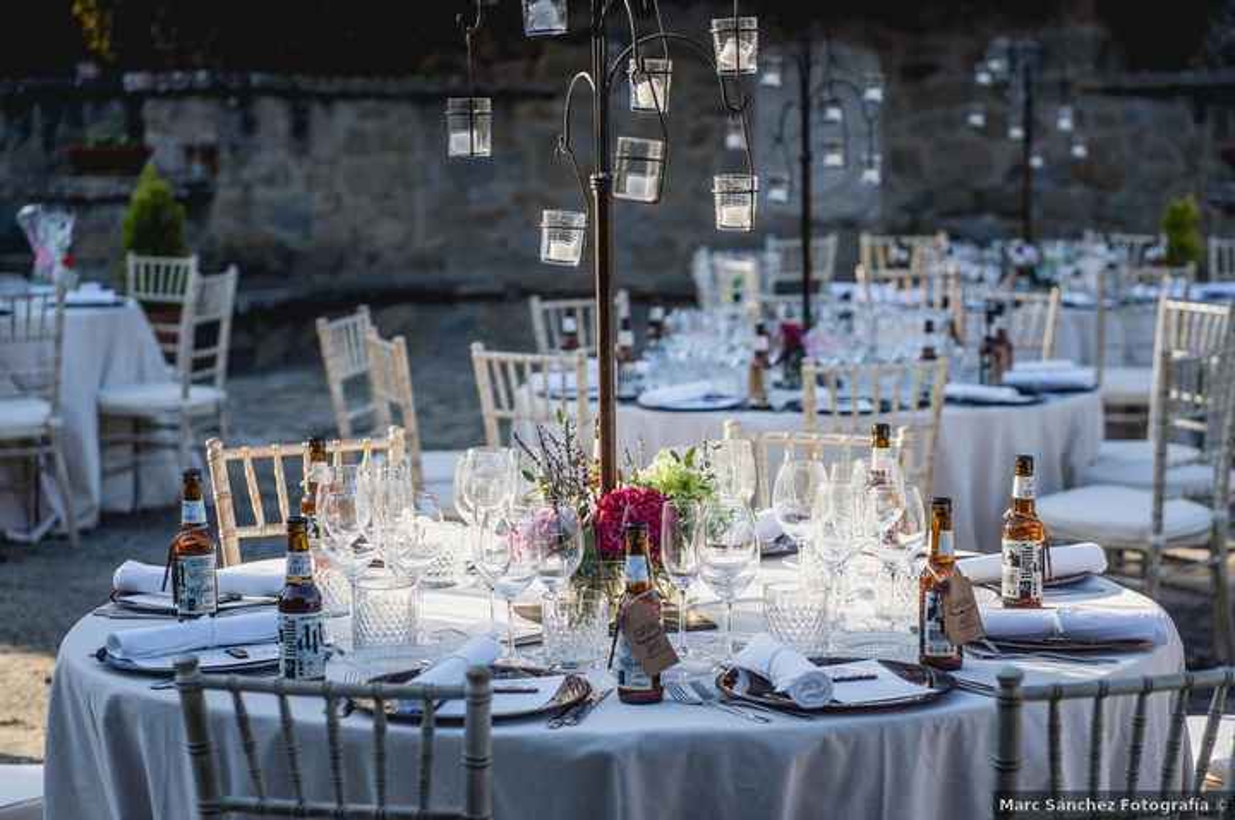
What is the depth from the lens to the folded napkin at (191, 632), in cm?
273.6
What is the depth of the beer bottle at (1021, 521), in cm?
292.2
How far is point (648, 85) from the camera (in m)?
3.107
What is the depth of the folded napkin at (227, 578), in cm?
308.4
